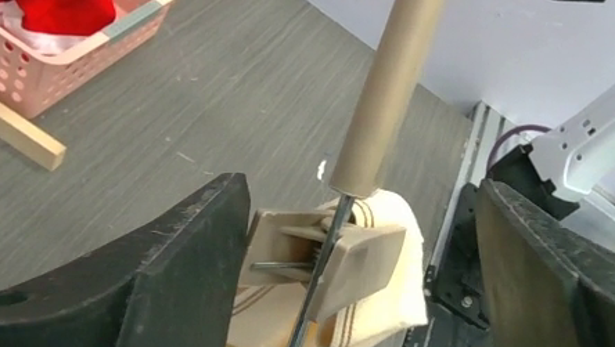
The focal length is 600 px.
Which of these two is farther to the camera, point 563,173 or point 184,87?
point 184,87

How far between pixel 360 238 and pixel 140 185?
41.7cm

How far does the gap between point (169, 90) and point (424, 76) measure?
0.451 metres

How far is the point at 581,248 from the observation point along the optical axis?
94 mm

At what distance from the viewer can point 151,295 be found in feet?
0.293

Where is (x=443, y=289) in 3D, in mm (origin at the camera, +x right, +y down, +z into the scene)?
(141, 119, 616)

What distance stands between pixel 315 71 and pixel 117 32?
0.982 ft

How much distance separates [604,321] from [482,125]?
84.4cm

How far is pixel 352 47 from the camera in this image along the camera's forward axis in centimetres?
84.2

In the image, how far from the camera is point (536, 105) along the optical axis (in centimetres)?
88.7

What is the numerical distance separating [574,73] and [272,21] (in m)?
0.443

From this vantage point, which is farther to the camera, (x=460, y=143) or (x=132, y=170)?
(x=460, y=143)

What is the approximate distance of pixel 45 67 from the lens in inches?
18.57

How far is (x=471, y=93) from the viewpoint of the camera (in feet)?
3.006

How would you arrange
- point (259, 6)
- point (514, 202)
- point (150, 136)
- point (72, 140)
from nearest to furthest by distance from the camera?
point (514, 202) → point (72, 140) → point (150, 136) → point (259, 6)

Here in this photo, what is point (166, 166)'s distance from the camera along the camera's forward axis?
1.856ft

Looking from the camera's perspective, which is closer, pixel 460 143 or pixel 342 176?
pixel 342 176

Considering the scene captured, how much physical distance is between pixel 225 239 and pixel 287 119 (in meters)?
0.559

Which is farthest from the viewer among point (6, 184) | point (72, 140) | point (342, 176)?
point (72, 140)

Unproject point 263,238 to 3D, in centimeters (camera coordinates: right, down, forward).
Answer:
(-1.0, 1.6, 15.0)

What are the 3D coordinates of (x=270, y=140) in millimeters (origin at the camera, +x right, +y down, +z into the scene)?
(-38, -37, 650)

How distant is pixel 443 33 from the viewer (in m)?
0.876

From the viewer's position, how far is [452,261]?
2.108 feet
